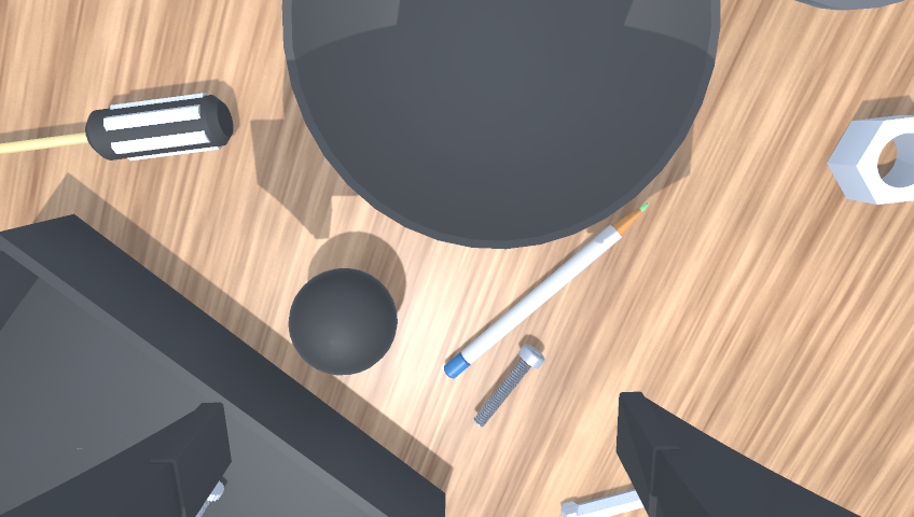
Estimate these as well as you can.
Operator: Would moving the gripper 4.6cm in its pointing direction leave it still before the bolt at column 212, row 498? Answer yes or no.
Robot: yes
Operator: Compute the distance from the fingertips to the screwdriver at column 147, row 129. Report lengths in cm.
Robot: about 15.1cm
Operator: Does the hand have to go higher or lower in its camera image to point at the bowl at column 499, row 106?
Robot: up
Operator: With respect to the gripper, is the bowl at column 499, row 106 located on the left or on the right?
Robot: right
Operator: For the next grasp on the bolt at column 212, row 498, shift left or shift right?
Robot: left
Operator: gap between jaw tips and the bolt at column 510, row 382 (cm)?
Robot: about 10.0cm
